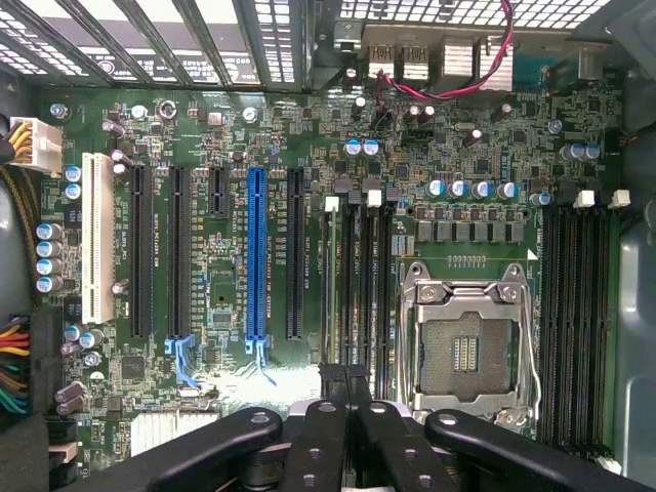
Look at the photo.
- If you stretched a string from the empty CPU socket seen at (x=467, y=347) straight to the motherboard seen at (x=205, y=133), how long would it be in cm? Leave out the unit.
= 18.8
- The motherboard seen at (x=205, y=133) is how far from the camera in cm? Leave out the unit.
= 21.9
- how far away is the empty CPU socket seen at (x=467, y=347) from the camera in this shot
Give it in cm. Leave out the unit.
= 22.7
- Based on this photo, what's the distance between pixel (x=432, y=34) and pixel (x=475, y=322) in cm? Leave out the unit.
= 15.2
- Pixel (x=619, y=243) is how far from the camera in cm? Leave out the unit.
= 23.5
- Which is at a greater distance from the camera, pixel (x=475, y=322) or pixel (x=432, y=34)?
= pixel (x=475, y=322)
- Give me the range from the camera to pixel (x=145, y=186). Give it in cm. Leave out the unit.
= 21.1
